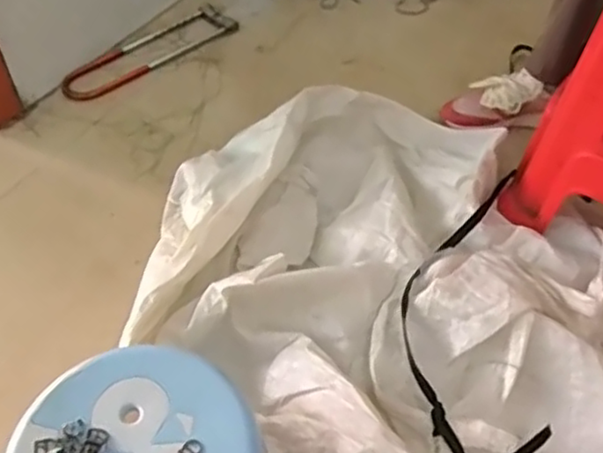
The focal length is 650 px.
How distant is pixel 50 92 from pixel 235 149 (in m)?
0.43

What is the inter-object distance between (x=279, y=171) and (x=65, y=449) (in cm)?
53.3

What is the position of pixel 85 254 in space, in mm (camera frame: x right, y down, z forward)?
(-329, 42, 970)

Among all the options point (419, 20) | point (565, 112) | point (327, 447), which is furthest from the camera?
point (419, 20)

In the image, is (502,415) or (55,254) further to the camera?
(55,254)

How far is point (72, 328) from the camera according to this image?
0.89m

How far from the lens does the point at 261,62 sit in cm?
126.8

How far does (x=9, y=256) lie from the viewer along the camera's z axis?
973 mm

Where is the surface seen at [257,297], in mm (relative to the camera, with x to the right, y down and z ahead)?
(-57, 90, 824)

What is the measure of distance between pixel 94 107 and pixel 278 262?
1.862ft

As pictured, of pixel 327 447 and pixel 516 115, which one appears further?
pixel 516 115

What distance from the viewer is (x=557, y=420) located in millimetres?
777

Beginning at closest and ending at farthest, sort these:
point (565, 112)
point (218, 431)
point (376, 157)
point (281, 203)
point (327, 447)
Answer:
point (218, 431) → point (327, 447) → point (565, 112) → point (281, 203) → point (376, 157)

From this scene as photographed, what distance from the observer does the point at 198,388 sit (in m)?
0.62

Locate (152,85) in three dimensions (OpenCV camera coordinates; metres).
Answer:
(-0.290, -0.273, 1.236)

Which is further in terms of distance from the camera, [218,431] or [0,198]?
[0,198]

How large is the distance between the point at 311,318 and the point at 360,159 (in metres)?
0.35

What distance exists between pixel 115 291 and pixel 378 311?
1.242ft

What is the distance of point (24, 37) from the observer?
114.9 cm

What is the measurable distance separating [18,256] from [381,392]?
0.58m

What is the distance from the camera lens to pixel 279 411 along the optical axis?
776mm

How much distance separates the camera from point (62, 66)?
1275mm

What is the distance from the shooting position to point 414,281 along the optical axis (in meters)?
0.84
